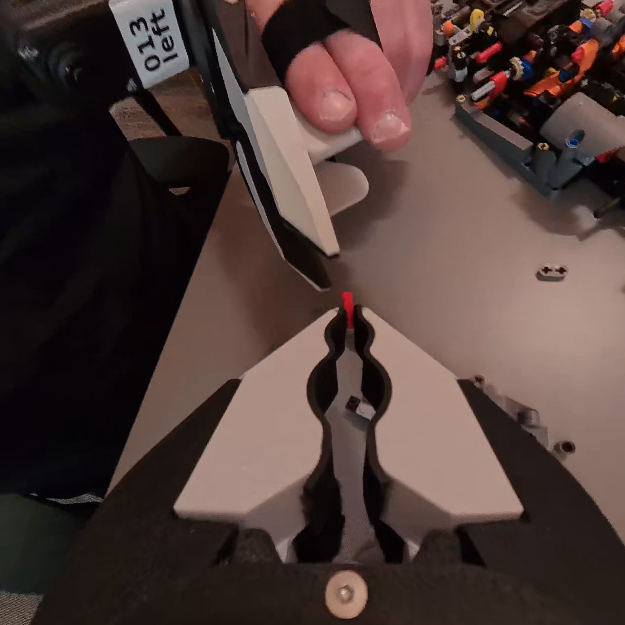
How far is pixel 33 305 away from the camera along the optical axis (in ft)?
0.91

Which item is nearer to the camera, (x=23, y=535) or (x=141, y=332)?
(x=141, y=332)

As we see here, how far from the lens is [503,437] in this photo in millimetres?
72

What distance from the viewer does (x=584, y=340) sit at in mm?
180

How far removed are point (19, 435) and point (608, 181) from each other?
448 millimetres

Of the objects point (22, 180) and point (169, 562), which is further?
point (22, 180)

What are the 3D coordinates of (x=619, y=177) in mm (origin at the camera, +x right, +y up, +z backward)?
(174, 75, -192)

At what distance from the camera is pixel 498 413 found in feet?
0.26

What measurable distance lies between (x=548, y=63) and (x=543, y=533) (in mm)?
296

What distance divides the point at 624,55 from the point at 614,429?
222 millimetres

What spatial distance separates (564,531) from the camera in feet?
0.17

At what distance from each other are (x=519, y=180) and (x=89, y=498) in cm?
60.2

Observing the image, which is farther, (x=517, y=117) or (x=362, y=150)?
(x=362, y=150)

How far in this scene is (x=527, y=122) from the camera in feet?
0.77

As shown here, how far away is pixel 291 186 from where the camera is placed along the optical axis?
142mm

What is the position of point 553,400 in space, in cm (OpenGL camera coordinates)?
(12.9, -4.7, -17.4)

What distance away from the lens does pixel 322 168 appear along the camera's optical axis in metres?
0.20
